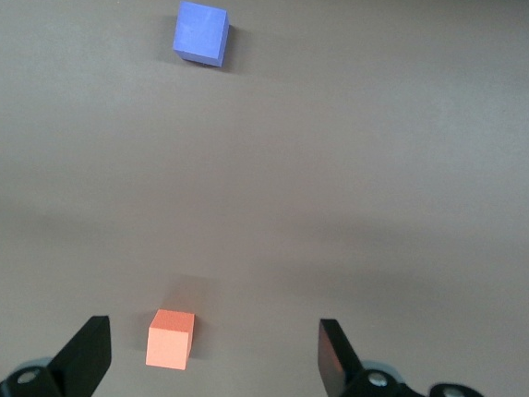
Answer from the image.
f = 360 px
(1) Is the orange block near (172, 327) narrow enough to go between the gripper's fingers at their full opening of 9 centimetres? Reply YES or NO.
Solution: YES
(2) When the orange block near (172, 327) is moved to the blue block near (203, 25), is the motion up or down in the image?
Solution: up
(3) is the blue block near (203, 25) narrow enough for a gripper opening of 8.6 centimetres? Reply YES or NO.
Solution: YES
